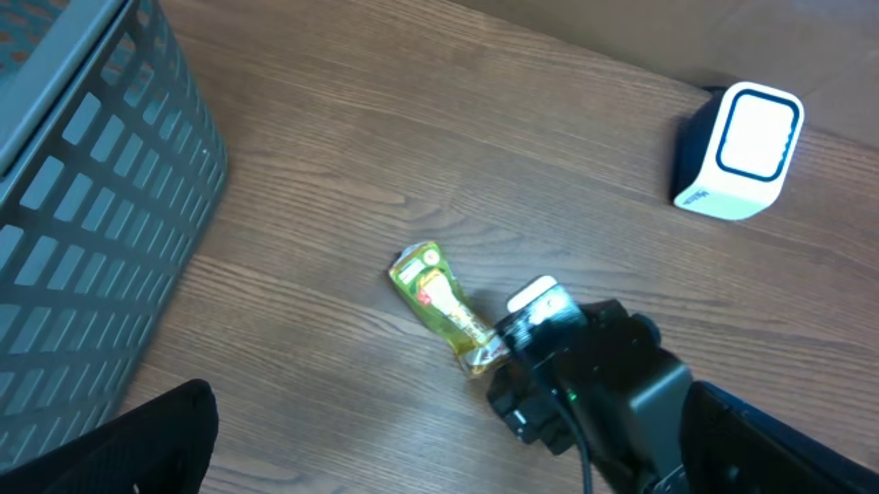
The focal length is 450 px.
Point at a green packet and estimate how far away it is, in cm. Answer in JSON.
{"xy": [429, 287], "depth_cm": 40.2}
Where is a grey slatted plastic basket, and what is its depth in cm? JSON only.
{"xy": [114, 150], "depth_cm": 25.0}
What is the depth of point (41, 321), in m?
0.240
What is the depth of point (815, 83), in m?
0.497
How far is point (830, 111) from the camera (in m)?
0.530
